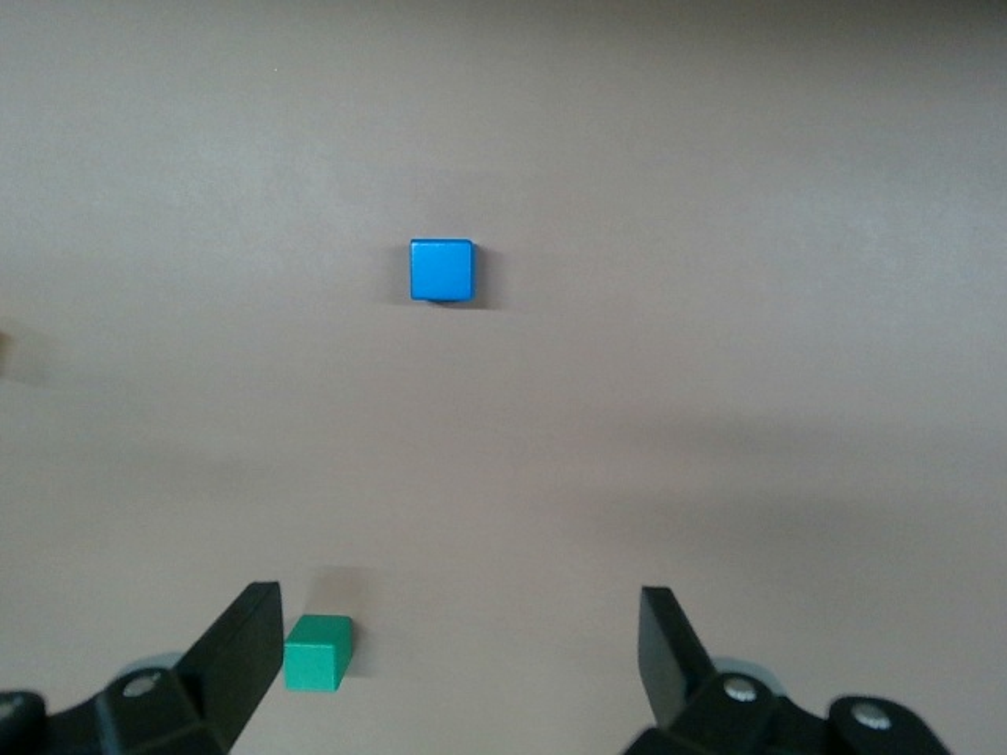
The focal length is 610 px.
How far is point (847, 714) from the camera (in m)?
0.098
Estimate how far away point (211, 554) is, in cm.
60.0
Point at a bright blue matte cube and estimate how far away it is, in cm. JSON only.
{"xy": [442, 263], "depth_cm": 50.3}
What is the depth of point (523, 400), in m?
0.565
